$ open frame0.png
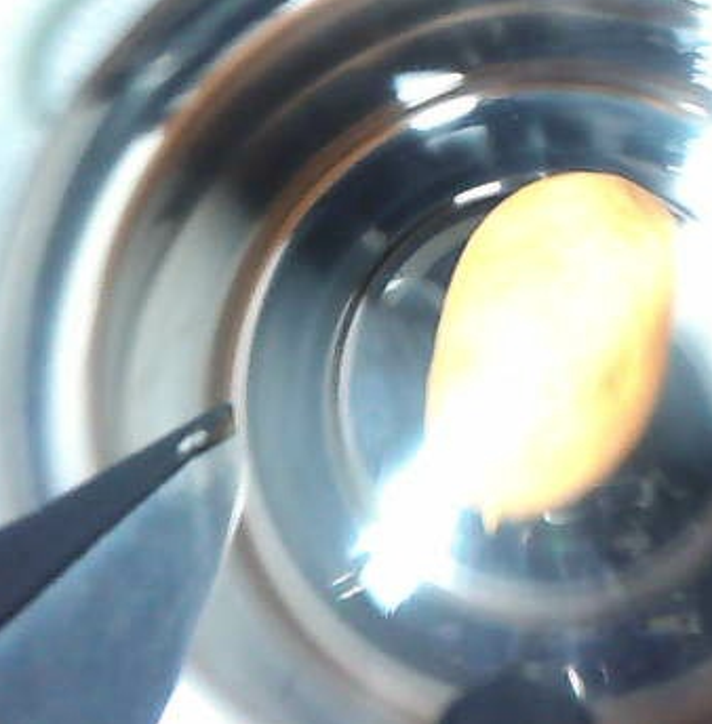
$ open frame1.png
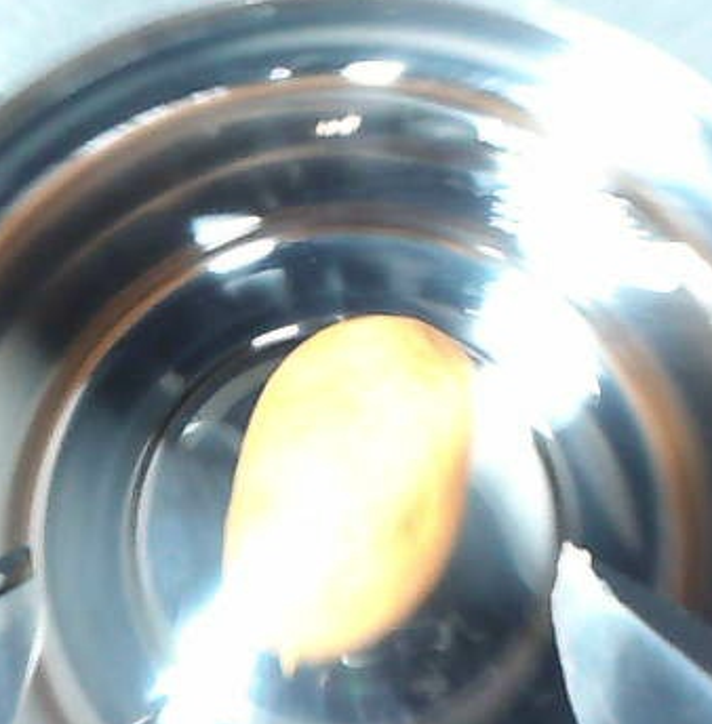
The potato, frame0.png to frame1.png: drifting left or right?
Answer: left
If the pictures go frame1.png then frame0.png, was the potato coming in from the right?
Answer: no
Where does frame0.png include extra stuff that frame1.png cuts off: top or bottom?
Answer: bottom
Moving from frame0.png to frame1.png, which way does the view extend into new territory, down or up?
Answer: up
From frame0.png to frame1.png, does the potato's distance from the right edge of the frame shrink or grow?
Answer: grow
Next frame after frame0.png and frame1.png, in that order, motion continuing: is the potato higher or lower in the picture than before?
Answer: lower
